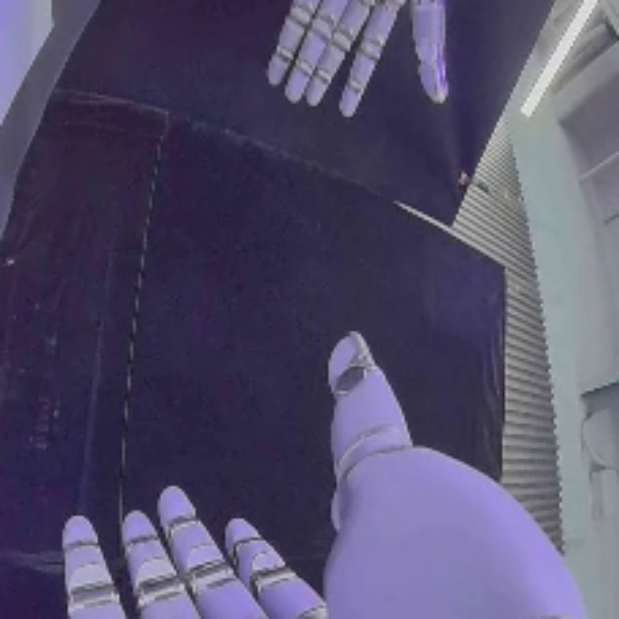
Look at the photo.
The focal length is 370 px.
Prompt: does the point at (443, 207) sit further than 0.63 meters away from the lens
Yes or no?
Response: Yes

